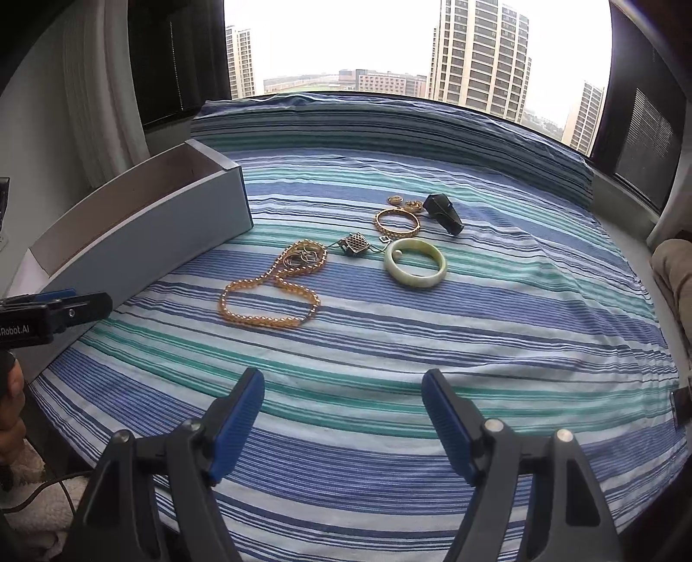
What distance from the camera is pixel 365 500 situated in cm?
15.6

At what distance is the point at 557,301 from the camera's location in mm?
277

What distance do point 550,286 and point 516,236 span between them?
0.361ft

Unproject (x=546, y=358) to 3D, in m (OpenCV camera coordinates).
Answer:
(0.225, 0.066, 0.224)

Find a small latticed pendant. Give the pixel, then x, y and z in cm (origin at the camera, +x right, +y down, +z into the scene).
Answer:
(355,244), at (1.6, -6.7, 32.4)

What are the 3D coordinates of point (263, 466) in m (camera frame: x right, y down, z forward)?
(-0.062, 0.132, 0.173)

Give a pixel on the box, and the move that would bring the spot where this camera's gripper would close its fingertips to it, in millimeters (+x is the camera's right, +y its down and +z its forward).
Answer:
(143, 255), offset (-252, -91, 134)

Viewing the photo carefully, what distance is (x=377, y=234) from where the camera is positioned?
13.99 inches

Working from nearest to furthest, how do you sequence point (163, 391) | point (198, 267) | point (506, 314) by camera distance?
point (163, 391)
point (506, 314)
point (198, 267)

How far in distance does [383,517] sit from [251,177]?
22.79 inches

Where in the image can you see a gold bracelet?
(397,221)

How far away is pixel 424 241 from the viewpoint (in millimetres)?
327

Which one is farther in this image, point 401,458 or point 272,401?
point 272,401

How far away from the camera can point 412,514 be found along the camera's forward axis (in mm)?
146

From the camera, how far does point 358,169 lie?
496mm

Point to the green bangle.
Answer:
(414, 263)

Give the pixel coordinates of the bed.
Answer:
(497, 346)

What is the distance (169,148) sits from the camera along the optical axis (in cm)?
64.7

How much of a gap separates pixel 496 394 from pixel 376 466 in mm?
129

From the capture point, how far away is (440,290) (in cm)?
28.9

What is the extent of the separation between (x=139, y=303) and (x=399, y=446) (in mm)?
340

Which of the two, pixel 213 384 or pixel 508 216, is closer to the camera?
pixel 213 384
